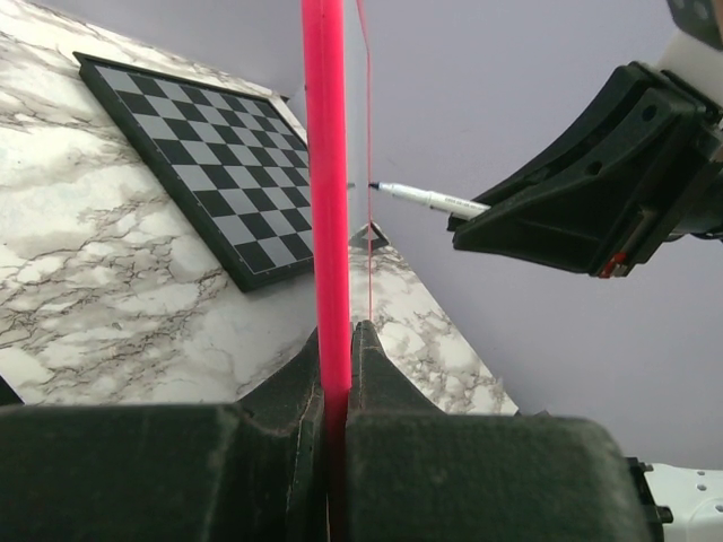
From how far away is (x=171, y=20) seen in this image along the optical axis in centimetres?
61.2

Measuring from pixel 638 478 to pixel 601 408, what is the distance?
1.027 feet

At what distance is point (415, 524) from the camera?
2.9 centimetres

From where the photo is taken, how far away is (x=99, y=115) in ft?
1.455

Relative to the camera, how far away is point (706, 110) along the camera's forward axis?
0.198m

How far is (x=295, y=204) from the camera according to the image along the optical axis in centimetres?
55.5

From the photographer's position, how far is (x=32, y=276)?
29.3 cm

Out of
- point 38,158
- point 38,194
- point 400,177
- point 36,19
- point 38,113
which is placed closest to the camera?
point 38,194

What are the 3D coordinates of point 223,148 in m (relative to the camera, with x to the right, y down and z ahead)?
(-0.168, -0.152, 0.522)

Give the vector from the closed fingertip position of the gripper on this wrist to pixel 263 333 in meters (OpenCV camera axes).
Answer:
(-0.086, 0.034, 0.256)

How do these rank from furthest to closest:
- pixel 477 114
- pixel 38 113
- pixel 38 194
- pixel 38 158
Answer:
pixel 477 114, pixel 38 113, pixel 38 158, pixel 38 194

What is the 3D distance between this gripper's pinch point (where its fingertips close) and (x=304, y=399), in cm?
6.6

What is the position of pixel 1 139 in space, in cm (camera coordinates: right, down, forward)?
(-28.6, -10.8, 34.5)

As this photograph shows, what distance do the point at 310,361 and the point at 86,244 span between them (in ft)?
1.021

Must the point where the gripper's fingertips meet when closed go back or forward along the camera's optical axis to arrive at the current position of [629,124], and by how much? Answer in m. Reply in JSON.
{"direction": "forward", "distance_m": 0.059}

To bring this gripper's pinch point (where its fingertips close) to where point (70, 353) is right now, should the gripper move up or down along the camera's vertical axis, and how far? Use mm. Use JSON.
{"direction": "down", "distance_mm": 30}

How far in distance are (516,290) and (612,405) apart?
0.216m

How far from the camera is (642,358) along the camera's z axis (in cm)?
62.2

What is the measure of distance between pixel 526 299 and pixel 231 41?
2.036ft

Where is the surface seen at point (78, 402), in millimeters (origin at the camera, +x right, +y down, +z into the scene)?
(-171, 76, 262)

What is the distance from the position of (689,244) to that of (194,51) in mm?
760

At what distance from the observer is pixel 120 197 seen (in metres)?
0.391

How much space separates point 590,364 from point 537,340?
0.081 m

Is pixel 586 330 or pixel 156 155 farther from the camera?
pixel 586 330

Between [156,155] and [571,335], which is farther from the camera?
[571,335]

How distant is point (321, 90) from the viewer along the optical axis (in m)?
0.065

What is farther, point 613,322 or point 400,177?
point 400,177
